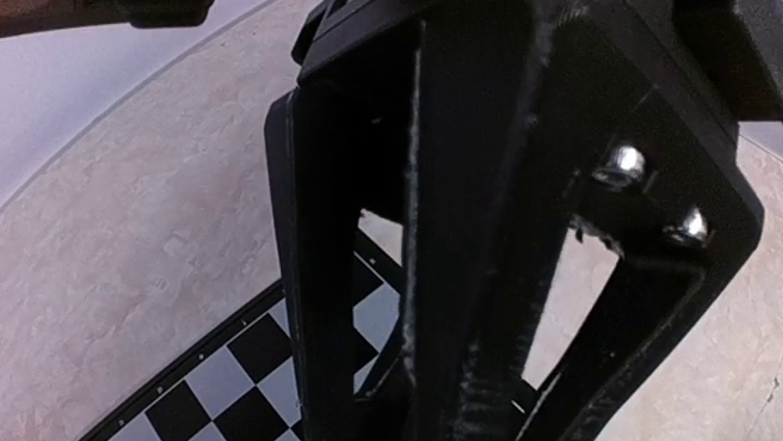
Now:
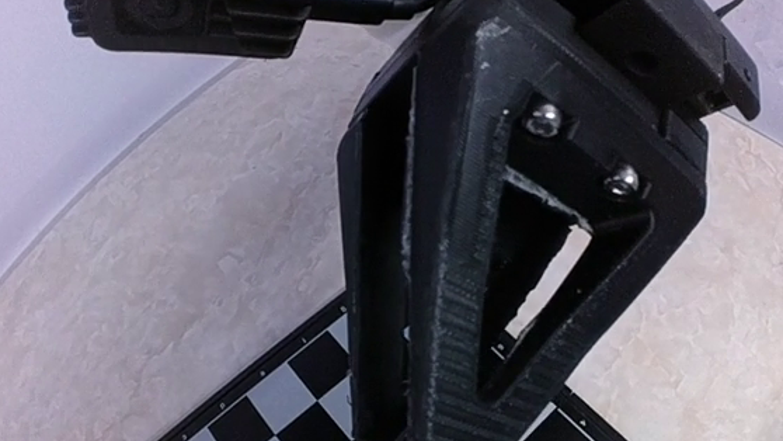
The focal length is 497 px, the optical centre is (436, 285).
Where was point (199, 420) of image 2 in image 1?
[137, 405]
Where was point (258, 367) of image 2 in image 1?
[197, 350]
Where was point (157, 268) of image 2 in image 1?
[103, 251]
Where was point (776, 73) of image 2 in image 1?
hidden
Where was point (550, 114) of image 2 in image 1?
moved
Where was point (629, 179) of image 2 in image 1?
moved
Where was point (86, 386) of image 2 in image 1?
[28, 371]
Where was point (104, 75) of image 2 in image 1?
[61, 56]
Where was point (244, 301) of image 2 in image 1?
[187, 283]
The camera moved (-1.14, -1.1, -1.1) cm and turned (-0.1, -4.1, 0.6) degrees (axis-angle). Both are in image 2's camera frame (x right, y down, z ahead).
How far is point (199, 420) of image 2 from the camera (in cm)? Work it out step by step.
Same point in image 1: (137, 405)
Lens distortion: too large to triangulate
Estimated depth ≈ 26.6 cm
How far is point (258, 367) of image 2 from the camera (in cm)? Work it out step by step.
Same point in image 1: (197, 350)
Lens distortion: too large to triangulate
Estimated depth ≈ 28.3 cm
